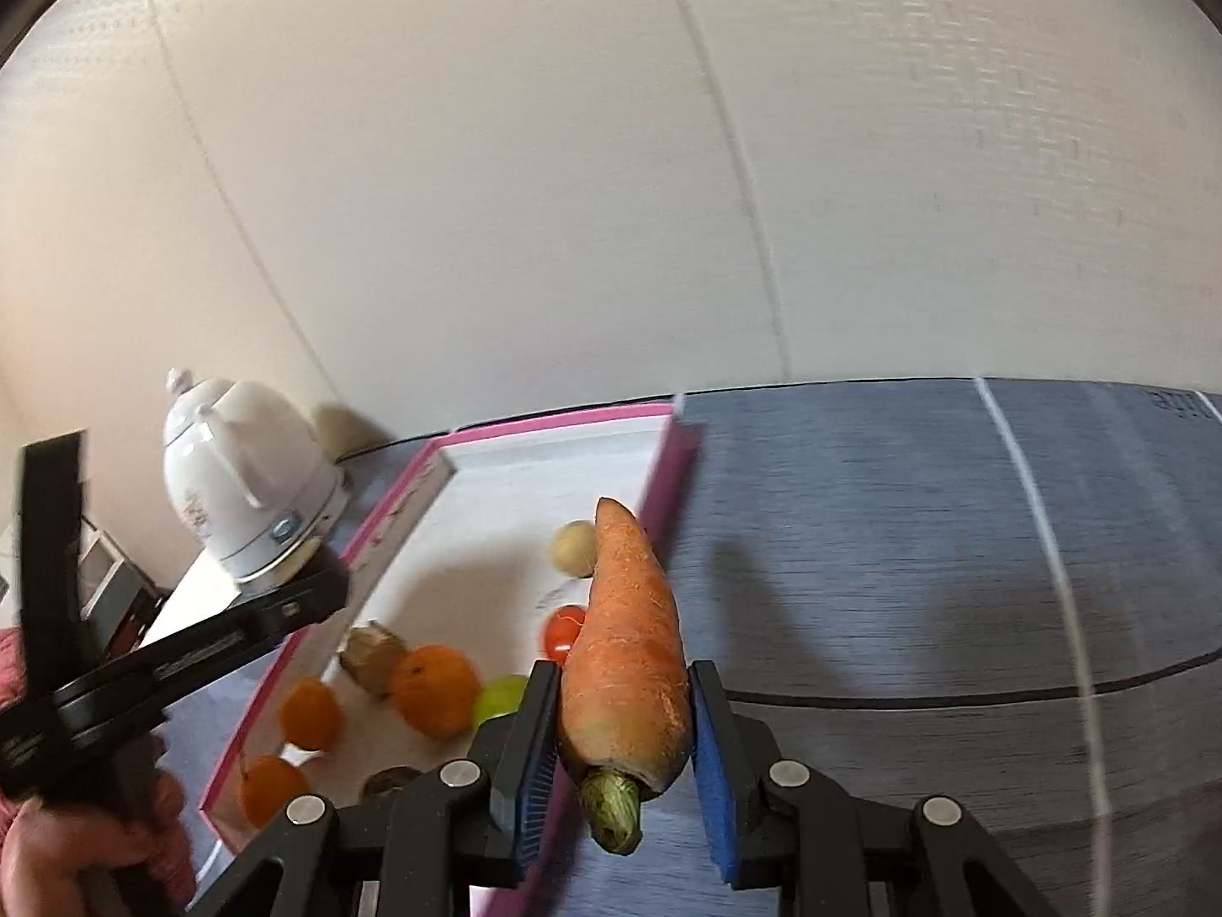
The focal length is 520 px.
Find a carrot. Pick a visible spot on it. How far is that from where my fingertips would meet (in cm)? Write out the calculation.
Where the fingertips would meet: pixel (627, 679), depth ≈ 12.9 cm
Carrot: pixel (630, 648), depth ≈ 11.2 cm
Ahead = object depth - fingertip depth = 11.2 - 12.9 = -1.7 cm
Right of the fingertips ≈ 0.1 cm
Down from the fingertips ≈ -1.2 cm
Distance = √(ahead² + right² + down²) = √((-1.7)² + 0.1² + (-1.2)²) = 2.1 cm
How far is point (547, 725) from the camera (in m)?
0.10
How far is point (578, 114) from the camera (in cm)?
21.2
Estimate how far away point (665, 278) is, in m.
0.28
